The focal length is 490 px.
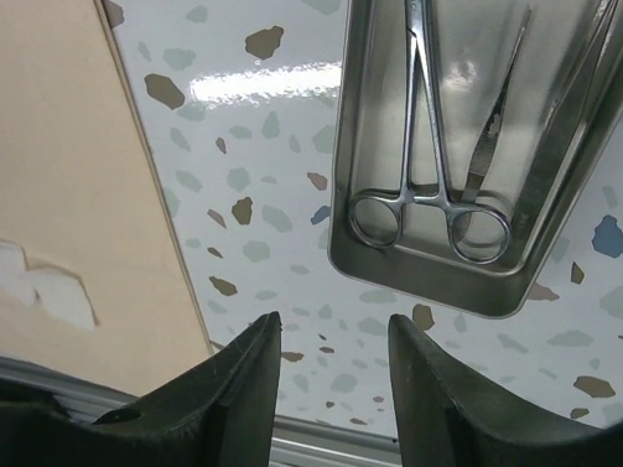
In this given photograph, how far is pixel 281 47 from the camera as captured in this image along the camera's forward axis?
0.202 metres

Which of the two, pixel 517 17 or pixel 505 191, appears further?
pixel 505 191

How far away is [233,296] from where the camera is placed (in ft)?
1.041

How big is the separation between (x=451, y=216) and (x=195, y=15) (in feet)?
0.448

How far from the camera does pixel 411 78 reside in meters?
0.186

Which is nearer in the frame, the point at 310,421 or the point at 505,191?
the point at 505,191

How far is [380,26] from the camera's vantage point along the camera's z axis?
0.594ft

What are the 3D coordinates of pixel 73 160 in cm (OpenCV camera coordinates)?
(-13.6, -4.2, 28.9)

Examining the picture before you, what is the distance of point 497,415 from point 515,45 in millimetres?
140

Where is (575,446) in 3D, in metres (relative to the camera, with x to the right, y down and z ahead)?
(0.022, 0.017, 0.037)

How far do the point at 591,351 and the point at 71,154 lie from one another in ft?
0.988

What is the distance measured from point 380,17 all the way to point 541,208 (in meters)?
0.099

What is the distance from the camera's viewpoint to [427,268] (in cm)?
23.1

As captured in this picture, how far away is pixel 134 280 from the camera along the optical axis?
13.54 inches

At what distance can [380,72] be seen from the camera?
0.628 feet

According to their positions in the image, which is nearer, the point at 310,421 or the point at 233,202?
the point at 233,202

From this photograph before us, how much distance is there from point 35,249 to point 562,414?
37.4 centimetres

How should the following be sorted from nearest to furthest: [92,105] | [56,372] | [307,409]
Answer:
[92,105], [307,409], [56,372]

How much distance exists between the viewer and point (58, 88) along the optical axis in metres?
0.259

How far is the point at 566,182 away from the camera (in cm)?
18.6

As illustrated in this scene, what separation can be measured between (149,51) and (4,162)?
153mm

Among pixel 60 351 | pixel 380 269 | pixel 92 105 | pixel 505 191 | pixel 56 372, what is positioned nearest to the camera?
pixel 505 191

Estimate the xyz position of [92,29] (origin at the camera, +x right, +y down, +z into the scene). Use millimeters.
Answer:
(-98, -91, 228)
